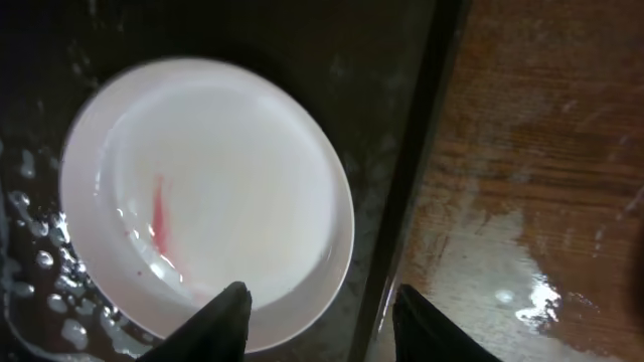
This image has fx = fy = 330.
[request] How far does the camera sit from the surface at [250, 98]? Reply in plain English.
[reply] 20.0 cm.
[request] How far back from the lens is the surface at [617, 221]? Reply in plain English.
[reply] 18.7 cm from the camera.
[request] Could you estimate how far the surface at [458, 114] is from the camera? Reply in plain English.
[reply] Around 18.7 cm.
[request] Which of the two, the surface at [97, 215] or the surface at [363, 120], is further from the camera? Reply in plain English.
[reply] Farther: the surface at [97, 215]
